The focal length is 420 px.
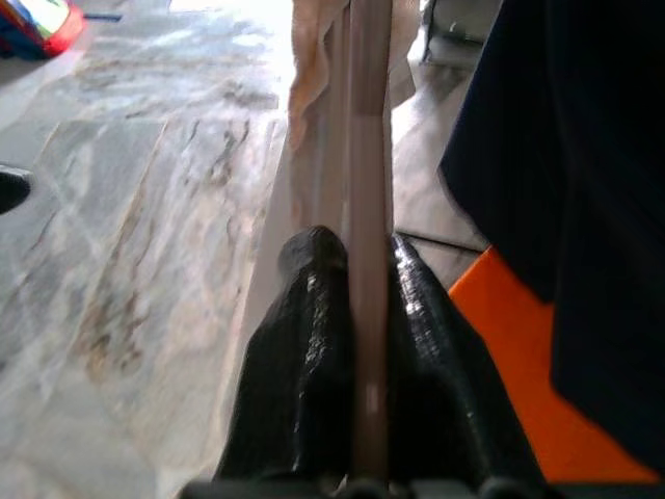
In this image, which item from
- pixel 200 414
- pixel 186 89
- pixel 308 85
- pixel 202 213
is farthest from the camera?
pixel 186 89

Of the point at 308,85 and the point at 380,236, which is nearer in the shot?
the point at 380,236

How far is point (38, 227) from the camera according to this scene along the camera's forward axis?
0.952 meters

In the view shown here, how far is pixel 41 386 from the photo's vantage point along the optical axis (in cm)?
76.2

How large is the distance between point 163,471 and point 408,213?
2.195 feet

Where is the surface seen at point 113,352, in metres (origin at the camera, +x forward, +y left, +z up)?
(0.789, 0.404, -0.202)

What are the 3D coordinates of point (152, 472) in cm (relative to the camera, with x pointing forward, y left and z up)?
(68.0, 28.6, -36.6)

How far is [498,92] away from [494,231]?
126 mm

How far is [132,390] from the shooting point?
75.2 cm

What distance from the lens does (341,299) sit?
66 millimetres

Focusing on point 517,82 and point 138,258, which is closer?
point 517,82

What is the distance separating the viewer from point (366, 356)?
0.064 m

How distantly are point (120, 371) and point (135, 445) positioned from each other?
0.136 metres

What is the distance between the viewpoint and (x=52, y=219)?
0.961m

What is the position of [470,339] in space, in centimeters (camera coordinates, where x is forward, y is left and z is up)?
(6.1, -2.0, -1.4)

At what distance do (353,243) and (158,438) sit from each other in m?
0.772

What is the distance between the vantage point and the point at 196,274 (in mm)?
869

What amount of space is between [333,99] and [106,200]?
1011mm

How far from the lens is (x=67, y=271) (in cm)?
88.6

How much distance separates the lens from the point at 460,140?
1.249 ft

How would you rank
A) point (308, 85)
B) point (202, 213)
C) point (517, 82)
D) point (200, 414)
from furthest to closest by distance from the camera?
point (202, 213), point (200, 414), point (517, 82), point (308, 85)

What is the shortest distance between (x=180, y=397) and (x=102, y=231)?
1.417ft

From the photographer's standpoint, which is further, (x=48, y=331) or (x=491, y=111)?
(x=48, y=331)
